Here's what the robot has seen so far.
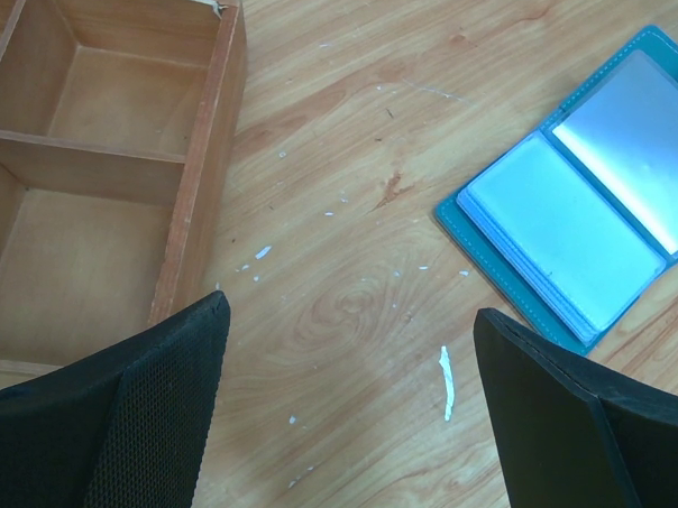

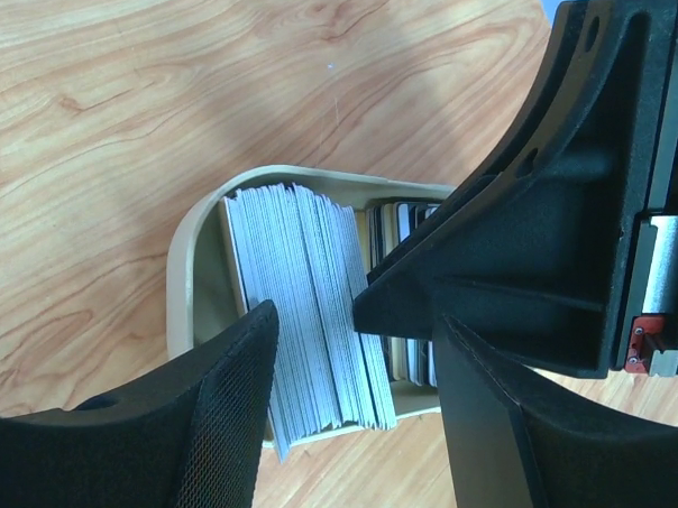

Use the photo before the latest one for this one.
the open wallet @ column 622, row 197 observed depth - 24.5cm
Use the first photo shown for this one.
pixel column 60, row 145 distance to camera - 18.8cm
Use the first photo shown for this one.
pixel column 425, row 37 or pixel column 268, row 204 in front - Pixel column 268, row 204
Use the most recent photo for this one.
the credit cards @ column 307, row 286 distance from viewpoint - 16.5cm
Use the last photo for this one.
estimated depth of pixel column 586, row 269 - 13.7cm
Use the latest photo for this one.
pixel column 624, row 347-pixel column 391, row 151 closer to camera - Pixel column 624, row 347
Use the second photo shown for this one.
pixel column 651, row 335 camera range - 12.8cm
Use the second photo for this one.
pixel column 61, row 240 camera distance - 17.8cm
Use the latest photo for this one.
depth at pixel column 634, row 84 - 10.4cm
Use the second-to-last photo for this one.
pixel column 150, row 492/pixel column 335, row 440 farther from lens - Pixel column 335, row 440
